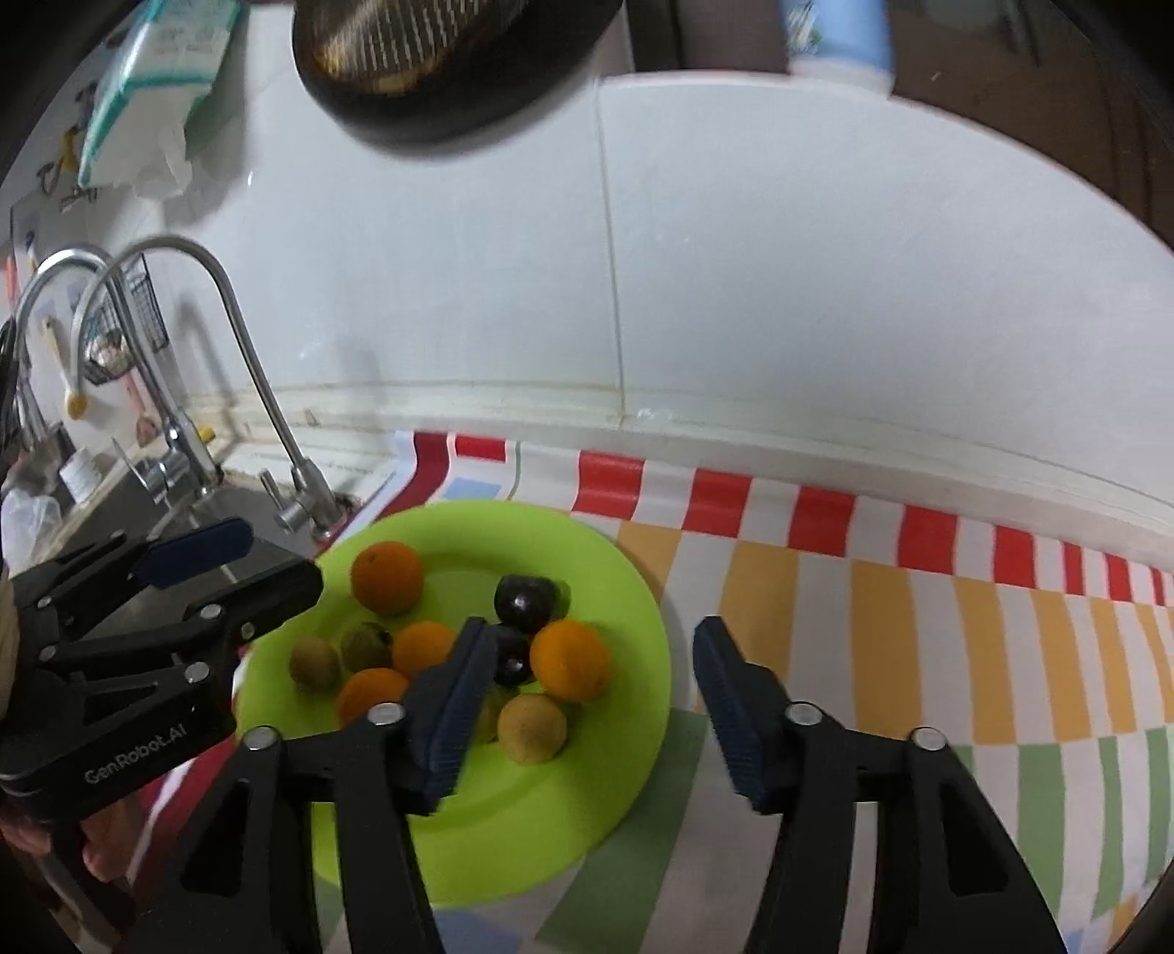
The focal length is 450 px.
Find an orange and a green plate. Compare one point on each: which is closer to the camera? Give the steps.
Orange: pixel (569, 654), depth: about 16.6 cm
Green plate: pixel (511, 826), depth: about 13.3 cm
Depths: 13.3 < 16.6
Closer: green plate
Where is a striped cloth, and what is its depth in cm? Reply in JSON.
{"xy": [899, 617], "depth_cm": 19.4}
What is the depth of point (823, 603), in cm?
20.9
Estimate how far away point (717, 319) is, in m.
0.222
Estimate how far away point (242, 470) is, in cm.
39.4
